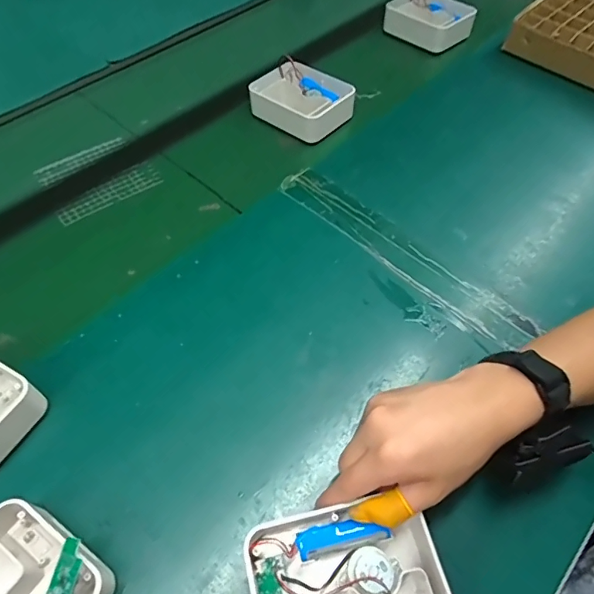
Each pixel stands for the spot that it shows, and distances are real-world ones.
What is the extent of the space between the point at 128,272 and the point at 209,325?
0.409 feet

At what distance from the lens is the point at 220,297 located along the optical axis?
0.468 meters

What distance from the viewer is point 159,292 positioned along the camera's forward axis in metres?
0.470

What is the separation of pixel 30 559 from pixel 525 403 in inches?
14.74

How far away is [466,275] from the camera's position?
0.491 m

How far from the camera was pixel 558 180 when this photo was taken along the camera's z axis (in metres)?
0.565

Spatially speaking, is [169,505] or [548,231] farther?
[548,231]

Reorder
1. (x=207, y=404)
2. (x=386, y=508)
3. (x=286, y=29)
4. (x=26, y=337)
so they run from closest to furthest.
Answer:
(x=386, y=508)
(x=207, y=404)
(x=26, y=337)
(x=286, y=29)

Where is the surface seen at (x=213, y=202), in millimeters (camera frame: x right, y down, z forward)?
(-104, -116, 561)

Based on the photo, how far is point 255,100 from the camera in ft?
2.092

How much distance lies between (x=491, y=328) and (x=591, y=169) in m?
0.294

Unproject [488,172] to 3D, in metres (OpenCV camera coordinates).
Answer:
(0.238, -0.155, 0.571)

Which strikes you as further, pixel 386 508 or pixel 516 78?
pixel 516 78

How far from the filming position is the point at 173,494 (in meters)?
0.368

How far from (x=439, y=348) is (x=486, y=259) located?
129 millimetres

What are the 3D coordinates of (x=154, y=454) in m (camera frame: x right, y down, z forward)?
(-0.122, 0.135, 0.384)

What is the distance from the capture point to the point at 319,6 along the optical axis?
1105 mm

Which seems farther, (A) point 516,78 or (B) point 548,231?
(A) point 516,78

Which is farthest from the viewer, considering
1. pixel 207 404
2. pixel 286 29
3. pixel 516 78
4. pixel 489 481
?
pixel 286 29

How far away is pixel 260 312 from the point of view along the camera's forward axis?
461mm

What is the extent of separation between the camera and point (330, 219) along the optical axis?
0.528 metres

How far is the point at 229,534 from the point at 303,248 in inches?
11.45

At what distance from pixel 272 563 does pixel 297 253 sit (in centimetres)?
30.0
